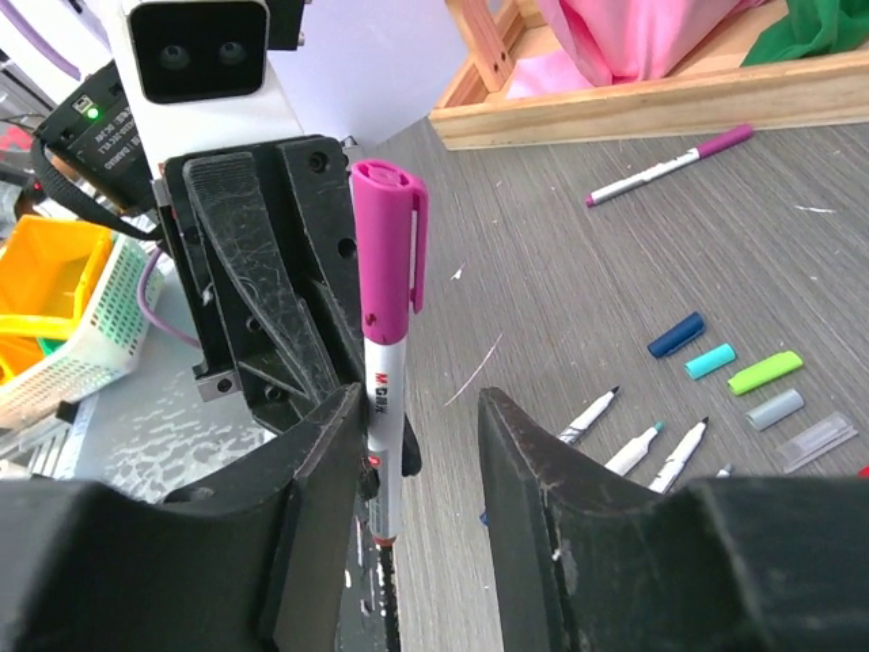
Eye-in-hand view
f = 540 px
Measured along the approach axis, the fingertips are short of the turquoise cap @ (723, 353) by 13.1 centimeters.
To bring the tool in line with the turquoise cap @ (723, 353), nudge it right.
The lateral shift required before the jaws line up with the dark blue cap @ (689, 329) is 18.4 centimeters to the right.
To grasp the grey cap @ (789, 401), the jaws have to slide right.
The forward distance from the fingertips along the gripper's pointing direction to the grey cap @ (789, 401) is 8.8 centimeters.
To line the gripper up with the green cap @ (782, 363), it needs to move 22.2 centimeters to the right.
